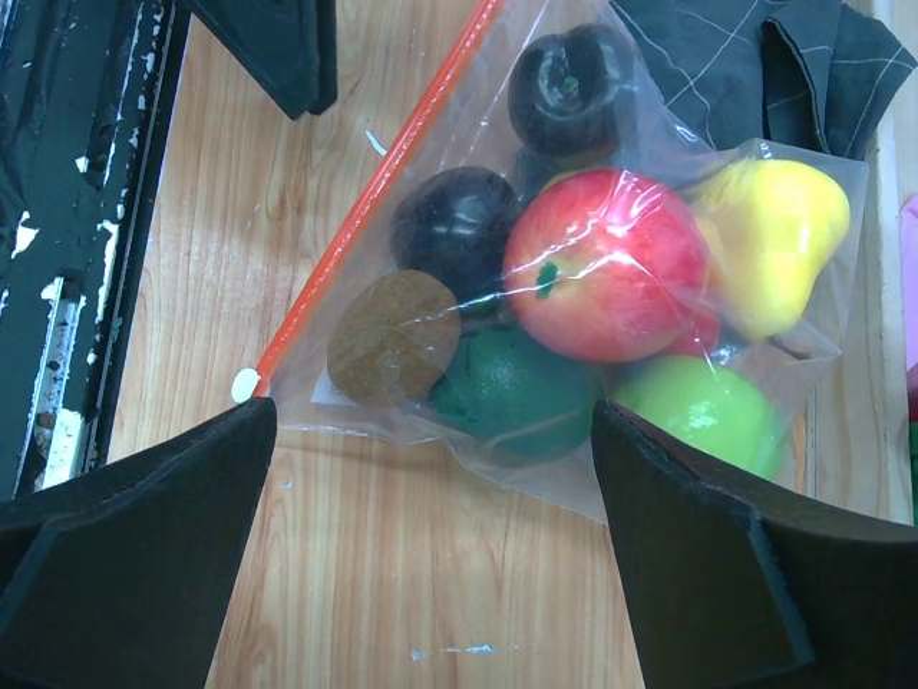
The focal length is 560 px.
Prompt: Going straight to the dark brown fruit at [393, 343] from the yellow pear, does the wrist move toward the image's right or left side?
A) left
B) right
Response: A

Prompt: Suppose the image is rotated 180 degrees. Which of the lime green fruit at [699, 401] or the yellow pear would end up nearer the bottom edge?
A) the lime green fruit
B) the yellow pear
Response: B

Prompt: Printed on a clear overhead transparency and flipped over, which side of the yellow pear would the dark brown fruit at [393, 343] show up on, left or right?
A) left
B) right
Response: B

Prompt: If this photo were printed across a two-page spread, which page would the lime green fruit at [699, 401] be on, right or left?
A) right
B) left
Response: A

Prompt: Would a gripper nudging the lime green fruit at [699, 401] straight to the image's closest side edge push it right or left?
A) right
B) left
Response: A

